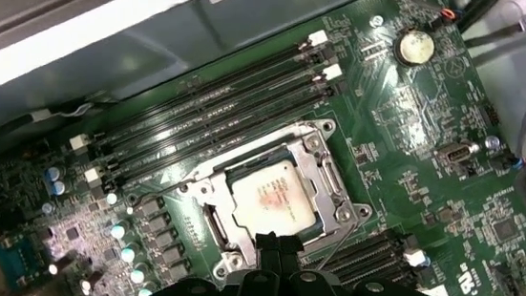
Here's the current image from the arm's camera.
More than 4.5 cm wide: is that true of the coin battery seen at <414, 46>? No.
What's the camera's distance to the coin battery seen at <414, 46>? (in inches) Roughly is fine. About 9 in from the camera.
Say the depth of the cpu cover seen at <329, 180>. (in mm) It's roughly 221 mm from the lens.
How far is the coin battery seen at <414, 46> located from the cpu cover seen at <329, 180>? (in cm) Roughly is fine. About 9 cm apart.
